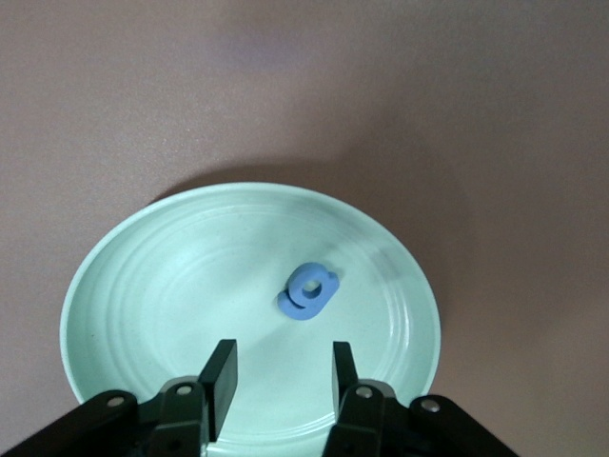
Judge whether the point at [161, 347] lies more than 43 cm away from the camera. Write 1 for yes and 0 for no.
Answer: 0
From the camera, how far is the point at [124, 48]?
Answer: 16.5 cm
The point at [409, 28] — depth?
Answer: 16.8 cm
How far back from the lens is the point at [490, 288]?
Answer: 22.0 cm
Compare the depth of the point at [294, 75] and the point at [178, 330]; which is closer to the camera?
Answer: the point at [294, 75]
